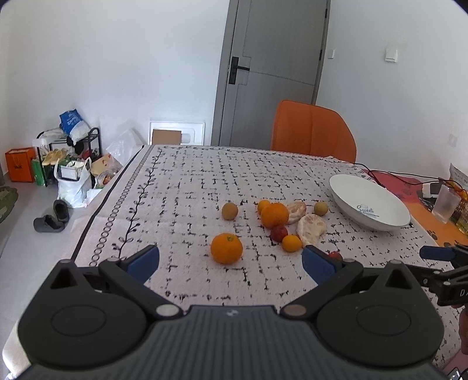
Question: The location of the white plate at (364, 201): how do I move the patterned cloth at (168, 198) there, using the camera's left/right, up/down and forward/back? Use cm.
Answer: right 41.4; down 0.8; forward 8.6

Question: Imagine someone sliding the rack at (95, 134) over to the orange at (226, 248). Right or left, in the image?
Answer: right

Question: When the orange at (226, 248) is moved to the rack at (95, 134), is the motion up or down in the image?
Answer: up

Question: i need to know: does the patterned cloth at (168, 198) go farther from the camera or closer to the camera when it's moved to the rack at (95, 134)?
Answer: farther

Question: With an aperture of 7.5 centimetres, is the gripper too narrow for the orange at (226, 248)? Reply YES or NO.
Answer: NO

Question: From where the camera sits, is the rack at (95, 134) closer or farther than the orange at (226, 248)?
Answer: farther

